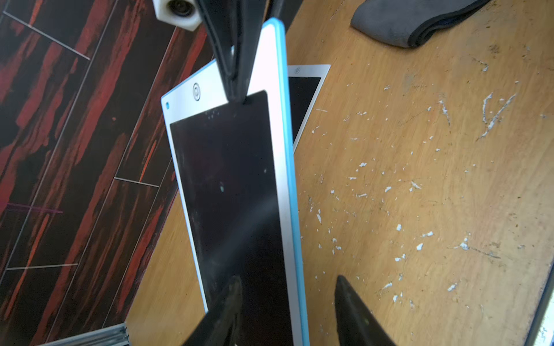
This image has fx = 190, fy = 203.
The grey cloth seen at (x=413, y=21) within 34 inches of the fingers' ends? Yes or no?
Yes.
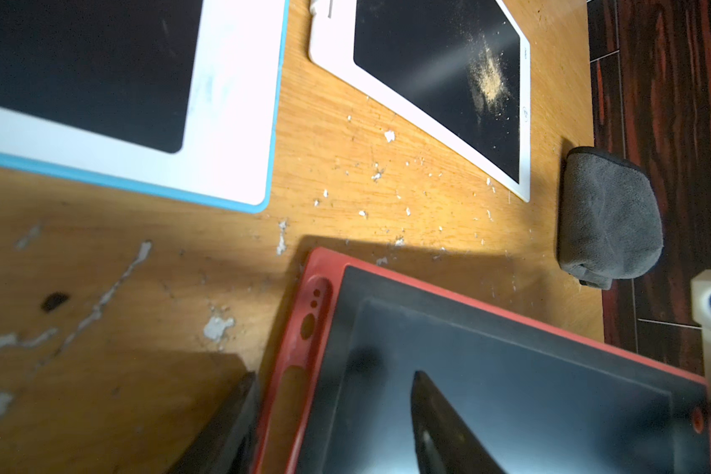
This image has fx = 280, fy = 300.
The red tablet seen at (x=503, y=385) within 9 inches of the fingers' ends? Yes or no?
Yes.
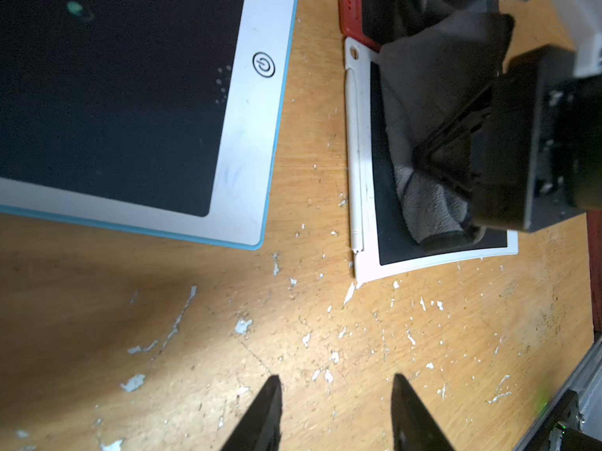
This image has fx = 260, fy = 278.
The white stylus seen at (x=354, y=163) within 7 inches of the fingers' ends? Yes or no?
Yes.
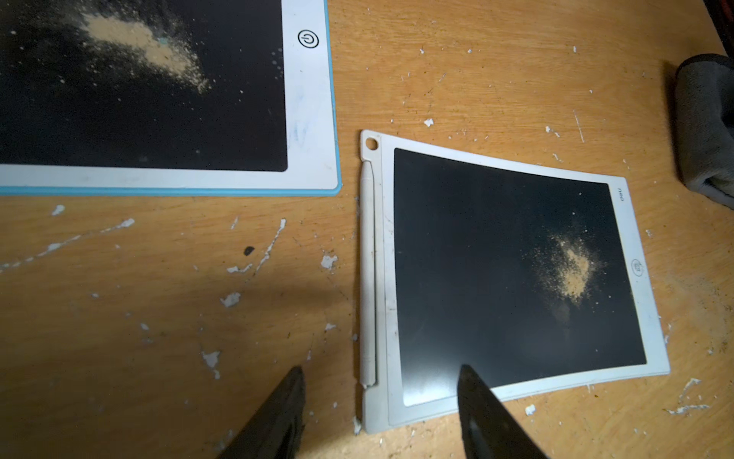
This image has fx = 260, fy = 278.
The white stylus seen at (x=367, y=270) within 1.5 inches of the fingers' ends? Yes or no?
No.
